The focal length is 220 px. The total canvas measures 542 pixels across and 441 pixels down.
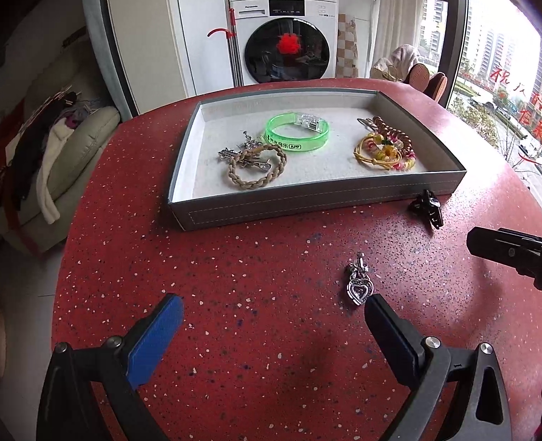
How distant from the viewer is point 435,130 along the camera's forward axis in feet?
0.93

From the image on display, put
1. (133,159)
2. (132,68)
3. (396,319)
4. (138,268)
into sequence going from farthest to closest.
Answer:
(132,68), (133,159), (138,268), (396,319)

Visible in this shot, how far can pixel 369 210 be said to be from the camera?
0.585ft

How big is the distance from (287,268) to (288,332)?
0.147ft

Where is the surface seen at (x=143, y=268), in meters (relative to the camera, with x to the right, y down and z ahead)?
(-0.106, 0.038, 0.156)

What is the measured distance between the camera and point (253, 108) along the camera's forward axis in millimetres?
294

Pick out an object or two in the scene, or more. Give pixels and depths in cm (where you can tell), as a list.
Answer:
- cream sofa (75, 149)
- translucent green bangle (297, 132)
- silver heart pendant (358, 286): 13.4 cm
- braided tan bracelet (257, 167)
- red speckled table (236, 273): 15.0 cm
- grey tray (317, 206): 17.3 cm

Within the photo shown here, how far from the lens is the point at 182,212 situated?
6.08 inches

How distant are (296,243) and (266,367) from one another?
0.09m

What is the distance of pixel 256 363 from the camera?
112 mm

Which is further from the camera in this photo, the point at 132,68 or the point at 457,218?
the point at 132,68

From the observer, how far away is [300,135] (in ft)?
0.81

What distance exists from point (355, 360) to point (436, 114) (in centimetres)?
49.2

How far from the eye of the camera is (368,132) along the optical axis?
254 mm

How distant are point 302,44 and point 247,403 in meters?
1.40

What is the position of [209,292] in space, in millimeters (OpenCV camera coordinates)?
(-43, 49, 142)

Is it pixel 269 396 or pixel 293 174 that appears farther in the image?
pixel 293 174

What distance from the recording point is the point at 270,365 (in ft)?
0.36
